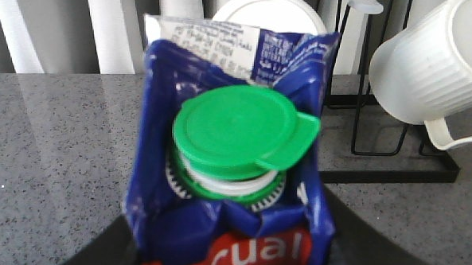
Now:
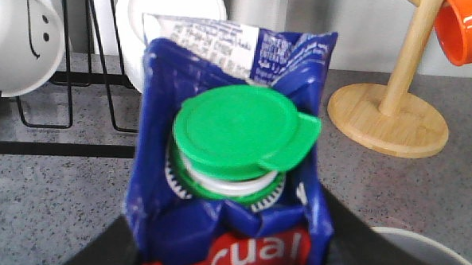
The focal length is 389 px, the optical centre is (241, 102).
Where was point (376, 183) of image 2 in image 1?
out of view
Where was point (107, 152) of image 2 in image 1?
[353, 178]
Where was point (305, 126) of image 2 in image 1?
moved
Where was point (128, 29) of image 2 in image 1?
[457, 58]
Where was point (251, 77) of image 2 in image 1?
moved
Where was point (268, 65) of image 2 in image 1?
moved
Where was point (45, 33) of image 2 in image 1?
hidden
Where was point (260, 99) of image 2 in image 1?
moved
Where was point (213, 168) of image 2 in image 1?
moved
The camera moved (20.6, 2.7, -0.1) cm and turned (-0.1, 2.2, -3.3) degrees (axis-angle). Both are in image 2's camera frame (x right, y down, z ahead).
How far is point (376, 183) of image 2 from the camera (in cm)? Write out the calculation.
In image 1: out of view, so can't triangulate
Depth ~ 36.2 cm
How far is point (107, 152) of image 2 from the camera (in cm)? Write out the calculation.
In image 1: (353, 178)
Lens distortion: small
Corrected for the turn = (353, 178) rotated by (0.1, -2.2, 3.3) degrees = (332, 182)
Parallax in x = 332 - 107 = 225 px
Pixels from centre = 332 - 241 = 91 px
Depth = (focal length * move right - pixels from centre * move ahead) / parallax = (389 * 20.6 - 91 * (-0.1)) / 225 = (8013.4 - (-9.1)) / 225 = 8022.5 / 225 = 35.7 cm
